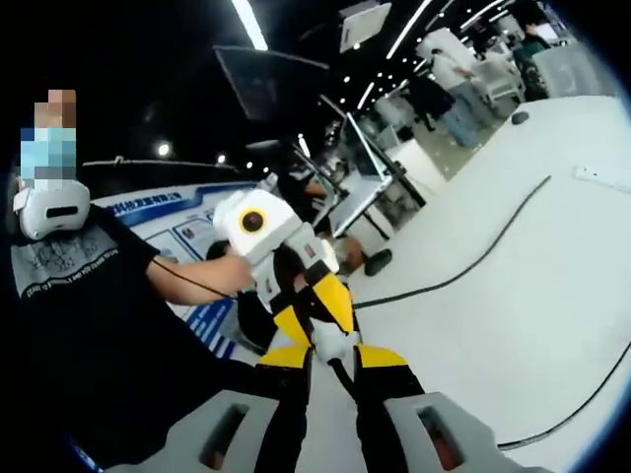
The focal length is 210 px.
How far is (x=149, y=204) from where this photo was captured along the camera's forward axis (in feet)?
4.668

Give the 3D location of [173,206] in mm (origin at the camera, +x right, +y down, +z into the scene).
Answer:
(-1601, -411, 1743)

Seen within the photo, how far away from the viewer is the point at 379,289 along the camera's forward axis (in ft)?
1.648

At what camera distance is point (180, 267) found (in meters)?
0.342

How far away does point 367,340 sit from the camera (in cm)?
39.0

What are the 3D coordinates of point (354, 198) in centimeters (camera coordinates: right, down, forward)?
(11.6, -18.6, 81.0)

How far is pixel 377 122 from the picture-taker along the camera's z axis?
465.4 centimetres

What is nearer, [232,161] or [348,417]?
[348,417]

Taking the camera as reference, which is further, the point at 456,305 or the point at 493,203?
the point at 493,203

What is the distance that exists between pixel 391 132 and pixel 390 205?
38.90 inches

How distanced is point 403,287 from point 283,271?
1.018ft

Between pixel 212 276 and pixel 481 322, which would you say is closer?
pixel 481 322

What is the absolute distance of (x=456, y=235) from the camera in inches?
15.96

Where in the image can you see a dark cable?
[345, 380]

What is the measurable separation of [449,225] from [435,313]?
0.253 metres

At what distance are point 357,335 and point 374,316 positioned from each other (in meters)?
0.056

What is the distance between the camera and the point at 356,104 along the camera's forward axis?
4.671 meters

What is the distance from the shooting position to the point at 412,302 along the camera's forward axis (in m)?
0.377
